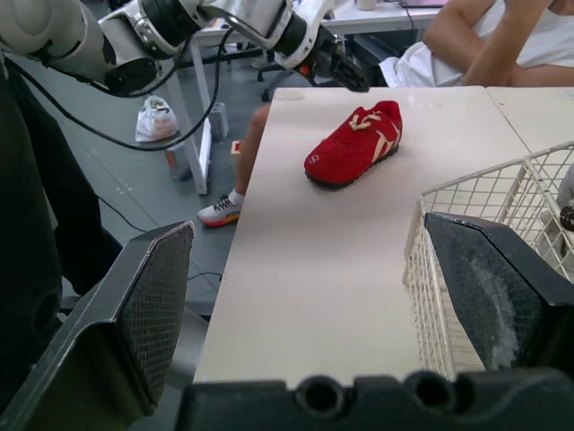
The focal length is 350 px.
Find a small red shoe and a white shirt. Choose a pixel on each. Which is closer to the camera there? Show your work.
Small red shoe: at (368, 138), depth ≈ 43.5 cm
White shirt: at (549, 45), depth ≈ 75.7 cm
Comparison: 43.5 < 75.7
Answer: small red shoe
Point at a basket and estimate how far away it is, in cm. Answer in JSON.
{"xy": [513, 193], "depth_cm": 24.5}
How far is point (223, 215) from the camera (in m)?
1.500
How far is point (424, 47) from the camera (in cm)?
100.0
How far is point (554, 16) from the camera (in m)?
0.779
